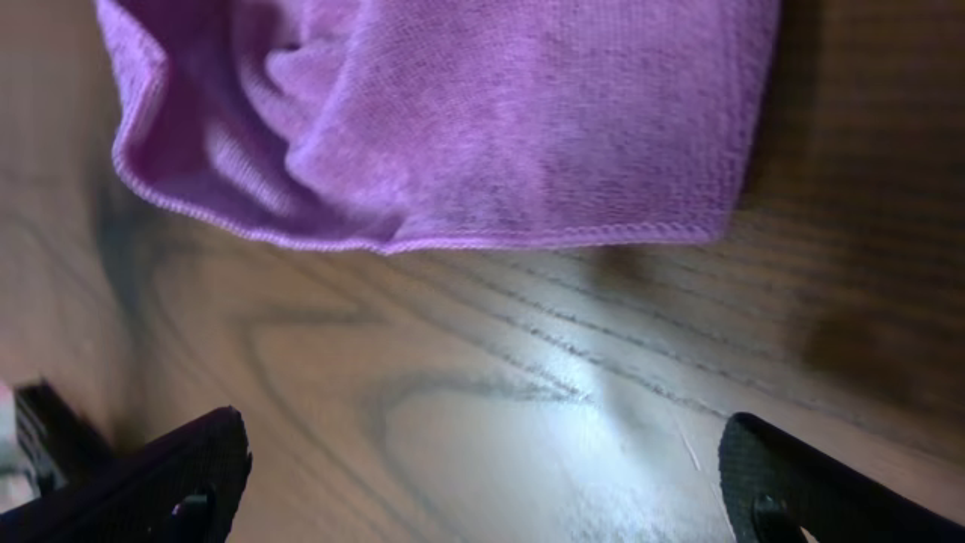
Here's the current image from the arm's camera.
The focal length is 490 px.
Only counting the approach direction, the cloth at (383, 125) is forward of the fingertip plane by nine centimetres.
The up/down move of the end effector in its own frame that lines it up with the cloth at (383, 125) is five centimetres up.
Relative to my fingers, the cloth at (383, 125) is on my left.
